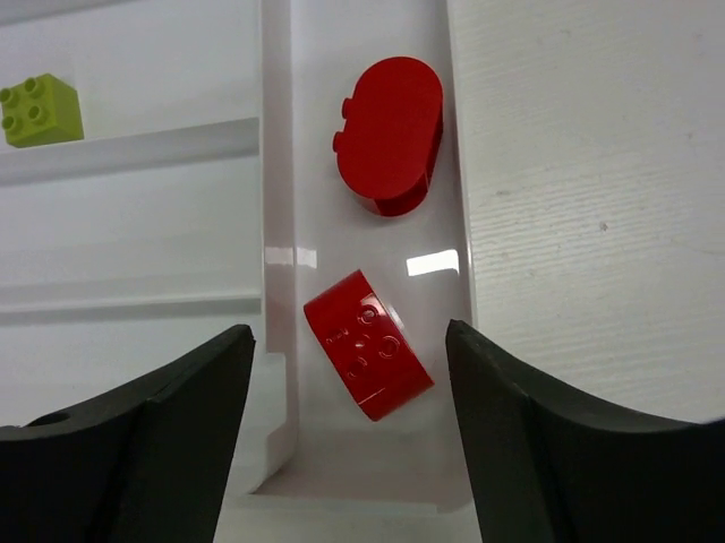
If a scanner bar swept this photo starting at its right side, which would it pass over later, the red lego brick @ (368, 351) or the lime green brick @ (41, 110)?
The lime green brick.
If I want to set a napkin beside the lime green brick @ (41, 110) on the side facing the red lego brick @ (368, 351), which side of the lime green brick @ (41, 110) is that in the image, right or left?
Right.
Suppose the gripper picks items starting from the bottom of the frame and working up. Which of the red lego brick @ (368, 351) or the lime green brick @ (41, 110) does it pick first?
The red lego brick.
